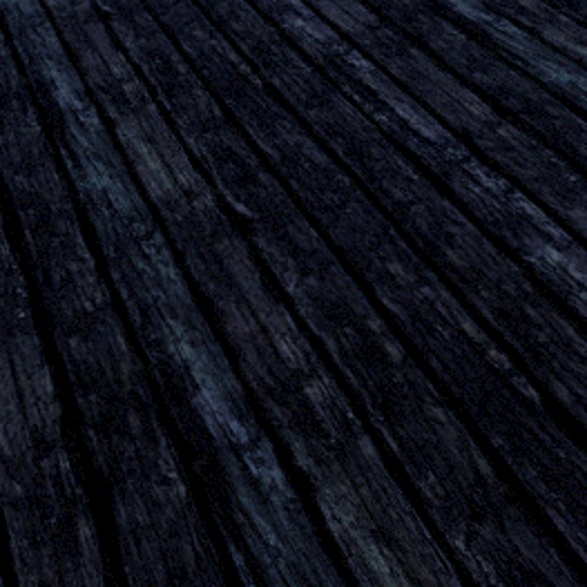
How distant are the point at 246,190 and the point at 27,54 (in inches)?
64.3

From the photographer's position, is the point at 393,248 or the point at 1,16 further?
the point at 1,16

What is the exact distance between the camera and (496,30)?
3.91 m

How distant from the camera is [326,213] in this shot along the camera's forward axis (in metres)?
2.72

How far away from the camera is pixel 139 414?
76.0 inches

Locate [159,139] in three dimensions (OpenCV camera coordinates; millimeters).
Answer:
(-570, -605, 3087)

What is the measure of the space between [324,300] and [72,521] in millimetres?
1083

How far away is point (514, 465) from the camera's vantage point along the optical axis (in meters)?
1.90

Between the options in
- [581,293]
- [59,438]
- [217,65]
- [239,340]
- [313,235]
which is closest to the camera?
[59,438]

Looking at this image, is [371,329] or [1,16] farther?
[1,16]

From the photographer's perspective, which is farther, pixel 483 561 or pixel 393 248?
pixel 393 248

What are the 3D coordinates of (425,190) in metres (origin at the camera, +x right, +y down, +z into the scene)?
(0.44, -0.33, 2.85)

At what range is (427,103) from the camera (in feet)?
11.1

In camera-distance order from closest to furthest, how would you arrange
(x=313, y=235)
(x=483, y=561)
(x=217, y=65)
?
1. (x=483, y=561)
2. (x=313, y=235)
3. (x=217, y=65)

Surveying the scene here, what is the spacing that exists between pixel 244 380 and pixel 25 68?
2307 millimetres

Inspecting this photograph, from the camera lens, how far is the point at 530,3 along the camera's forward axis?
13.6 feet

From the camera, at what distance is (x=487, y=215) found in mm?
2745

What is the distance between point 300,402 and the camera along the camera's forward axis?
6.59ft

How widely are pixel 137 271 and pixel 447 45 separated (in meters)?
2.05

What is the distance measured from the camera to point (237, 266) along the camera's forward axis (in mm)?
2463

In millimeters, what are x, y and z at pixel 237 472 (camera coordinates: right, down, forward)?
(-143, 461, 1803)

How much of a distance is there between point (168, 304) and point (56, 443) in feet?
2.08

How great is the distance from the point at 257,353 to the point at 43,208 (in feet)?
3.62
